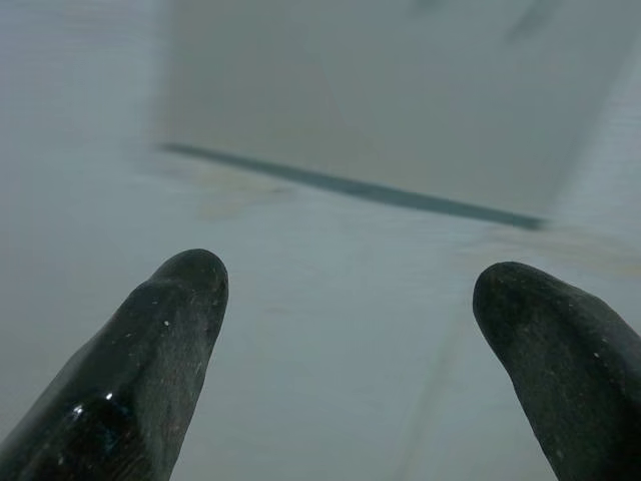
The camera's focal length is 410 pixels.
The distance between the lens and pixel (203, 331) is 8.4 centimetres.
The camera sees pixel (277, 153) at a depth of 30.4 centimetres.
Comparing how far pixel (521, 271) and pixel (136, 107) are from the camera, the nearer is pixel (521, 271).
